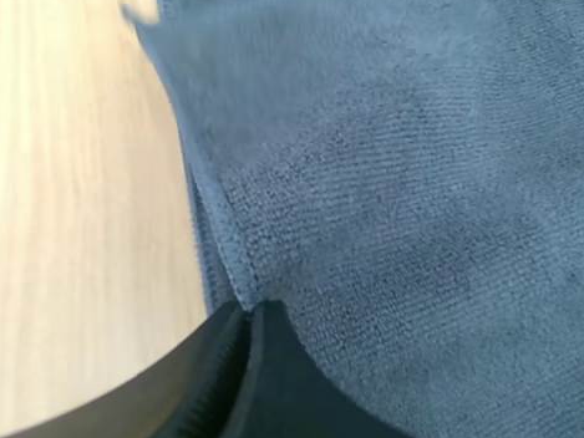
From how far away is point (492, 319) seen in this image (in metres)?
0.18

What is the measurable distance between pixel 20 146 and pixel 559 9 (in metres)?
0.25

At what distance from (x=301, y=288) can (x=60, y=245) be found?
8.8cm

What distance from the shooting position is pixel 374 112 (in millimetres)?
202

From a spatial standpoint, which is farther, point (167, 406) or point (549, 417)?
point (549, 417)

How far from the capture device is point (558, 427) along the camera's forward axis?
0.558 feet

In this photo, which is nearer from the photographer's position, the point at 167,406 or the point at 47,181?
the point at 167,406

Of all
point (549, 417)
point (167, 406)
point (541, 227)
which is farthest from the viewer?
point (541, 227)

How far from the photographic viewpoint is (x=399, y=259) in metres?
0.18

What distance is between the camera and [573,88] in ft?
0.72

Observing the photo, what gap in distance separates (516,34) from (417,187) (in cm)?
10.0

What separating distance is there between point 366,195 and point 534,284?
2.91 inches

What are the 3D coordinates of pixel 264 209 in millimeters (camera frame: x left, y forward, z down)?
(10, 177, -4)

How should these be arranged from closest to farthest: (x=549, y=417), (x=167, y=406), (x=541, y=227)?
(x=167, y=406) < (x=549, y=417) < (x=541, y=227)

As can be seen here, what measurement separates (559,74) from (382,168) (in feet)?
0.34

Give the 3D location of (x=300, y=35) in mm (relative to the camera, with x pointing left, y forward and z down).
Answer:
(-4, 209, -81)

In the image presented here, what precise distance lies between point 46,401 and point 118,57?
0.433ft

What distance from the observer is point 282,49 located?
206mm

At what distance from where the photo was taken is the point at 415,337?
17.7 cm

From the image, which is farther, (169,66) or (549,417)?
(169,66)

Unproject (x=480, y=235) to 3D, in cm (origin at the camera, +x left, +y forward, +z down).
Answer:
(-7.5, 19.1, 0.7)

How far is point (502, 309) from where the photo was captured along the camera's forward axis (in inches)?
7.18

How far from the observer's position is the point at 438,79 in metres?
0.21
